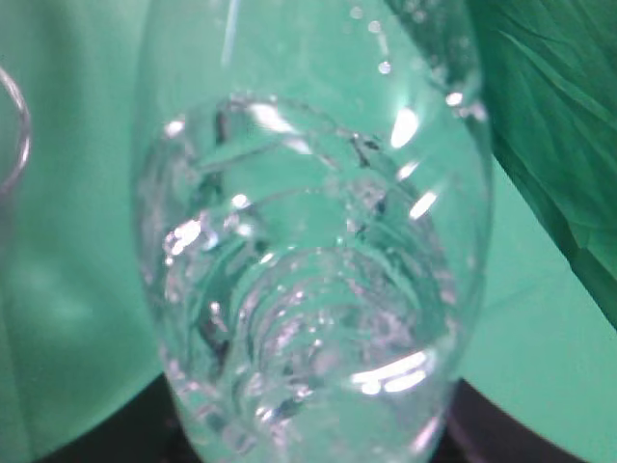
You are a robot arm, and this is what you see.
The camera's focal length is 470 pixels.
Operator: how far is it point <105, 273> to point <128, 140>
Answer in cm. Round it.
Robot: approx. 8 centimetres
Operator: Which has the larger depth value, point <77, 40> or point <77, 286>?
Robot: point <77, 40>
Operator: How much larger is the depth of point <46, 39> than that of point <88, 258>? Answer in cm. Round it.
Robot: approx. 6 centimetres
